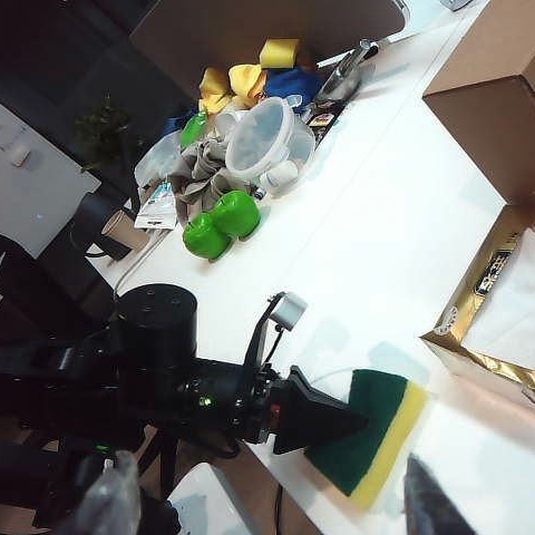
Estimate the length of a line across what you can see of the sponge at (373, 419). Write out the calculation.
Physical span: about 10.5 cm
Edges: (334, 484), (401, 375)
Span in pixels = sqrt((401 - 334)^2 + (484 - 375)^2) = 128 px
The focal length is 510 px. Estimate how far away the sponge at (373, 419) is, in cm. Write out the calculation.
Distance from the camera = focal length * physical span / span in pixels = 510 * 10.5 / 128 = 41.8 cm
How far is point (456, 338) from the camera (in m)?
0.355
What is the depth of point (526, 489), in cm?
32.6
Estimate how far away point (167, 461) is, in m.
1.993
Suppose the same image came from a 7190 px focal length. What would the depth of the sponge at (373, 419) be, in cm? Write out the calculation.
Distance from the camera = focal length * physical span / span in pixels = 7190 * 10.5 / 128 = 589.8 cm
